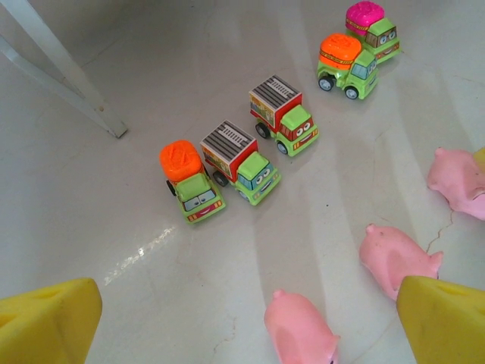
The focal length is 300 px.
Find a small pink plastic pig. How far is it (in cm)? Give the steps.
Location: (304, 340)
Opposite edges: (266, 326), (327, 326)
Size in the image = 327 − 266 = 61 px
True size ≈ 3.1 cm
Distance = focal length × true size / size in the image = 300 × 3.1 / 61 = 15.2 cm
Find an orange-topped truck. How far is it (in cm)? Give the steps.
Location: (189, 182)
Opposite edges: (169, 144), (208, 216)
Size in the image = √((208 − 169)² + (216 − 144)²) = 82 px
True size ≈ 5.5 cm
Distance = focal length × true size / size in the image = 300 × 5.5 / 82 = 20.1 cm
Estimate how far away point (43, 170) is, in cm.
25.3
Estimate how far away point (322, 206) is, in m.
0.203
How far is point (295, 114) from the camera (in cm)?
20.6
